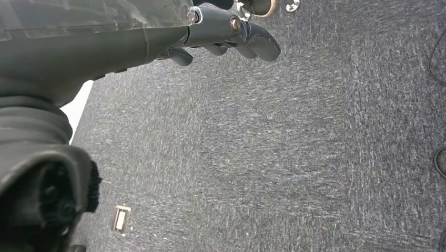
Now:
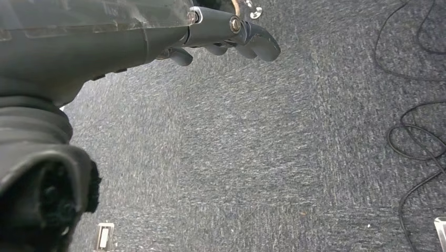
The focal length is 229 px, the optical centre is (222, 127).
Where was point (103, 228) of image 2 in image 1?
[120, 211]
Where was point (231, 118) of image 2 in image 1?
[256, 117]
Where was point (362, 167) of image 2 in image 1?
[399, 188]
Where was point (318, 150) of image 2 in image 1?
[349, 163]
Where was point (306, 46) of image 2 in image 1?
[346, 47]
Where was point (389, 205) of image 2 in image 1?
[428, 235]
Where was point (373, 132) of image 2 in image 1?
[417, 150]
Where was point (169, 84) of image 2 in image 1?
[194, 74]
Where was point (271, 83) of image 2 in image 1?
[303, 83]
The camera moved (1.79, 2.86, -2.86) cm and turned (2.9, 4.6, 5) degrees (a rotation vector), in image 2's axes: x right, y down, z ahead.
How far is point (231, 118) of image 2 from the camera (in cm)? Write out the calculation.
Match in image 1: (256, 117)
Lens distortion: small
Corrected for the turn = (256, 117) rotated by (-2.9, -4.6, -5) degrees = (237, 127)
Disparity in y = 127 - 118 = 9 px, too small to triangulate
Depth by eye: about 77.9 cm
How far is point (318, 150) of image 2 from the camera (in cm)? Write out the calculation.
Match in image 1: (349, 163)
Lens distortion: small
Corrected for the turn = (349, 163) rotated by (-2.9, -4.6, -5) degrees = (330, 163)
Disparity in y = 163 - 150 = 13 px
Pixels from centre = 163 - 127 = 36 px
Depth = (focal length * move down - pixels from centre * move ahead) / disparity = (229 * 2.86 - 36 * (-2.86)) / 13 = (654.94 - (-102.96)) / 13 = 757.9 / 13 = 58.3 cm
